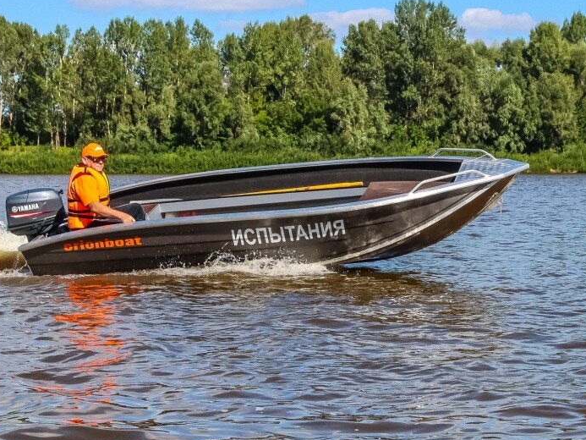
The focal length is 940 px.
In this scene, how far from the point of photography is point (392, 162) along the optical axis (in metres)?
12.0

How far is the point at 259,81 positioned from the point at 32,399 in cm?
6941

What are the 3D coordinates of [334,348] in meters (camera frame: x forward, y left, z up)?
(7.12, -0.31, -0.97)

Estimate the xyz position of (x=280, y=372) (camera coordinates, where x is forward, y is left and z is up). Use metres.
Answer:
(6.32, 0.09, -1.02)

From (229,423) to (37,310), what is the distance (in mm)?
4233

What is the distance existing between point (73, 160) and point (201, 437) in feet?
161

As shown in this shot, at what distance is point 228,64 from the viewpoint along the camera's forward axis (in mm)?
75046

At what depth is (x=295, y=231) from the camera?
34.9 ft

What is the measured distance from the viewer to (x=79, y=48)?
66.9 m

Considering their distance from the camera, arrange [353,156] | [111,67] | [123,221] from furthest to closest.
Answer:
[111,67] > [353,156] > [123,221]

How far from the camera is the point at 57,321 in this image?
27.1ft

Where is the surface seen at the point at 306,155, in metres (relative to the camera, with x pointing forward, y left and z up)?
(52.92, -0.76, 3.64)

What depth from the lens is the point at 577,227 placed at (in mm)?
18679

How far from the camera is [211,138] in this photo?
5977cm

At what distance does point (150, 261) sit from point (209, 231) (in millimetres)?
775

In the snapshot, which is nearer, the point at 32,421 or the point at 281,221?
the point at 32,421

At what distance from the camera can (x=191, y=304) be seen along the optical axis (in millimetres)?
9149

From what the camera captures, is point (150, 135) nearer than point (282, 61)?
Yes

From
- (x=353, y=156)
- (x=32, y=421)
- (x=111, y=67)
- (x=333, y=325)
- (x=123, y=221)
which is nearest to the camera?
(x=32, y=421)

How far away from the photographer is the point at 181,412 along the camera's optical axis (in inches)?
210

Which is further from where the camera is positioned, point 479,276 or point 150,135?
point 150,135

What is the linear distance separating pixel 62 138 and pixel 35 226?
5937 centimetres

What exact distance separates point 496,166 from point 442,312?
8.65ft
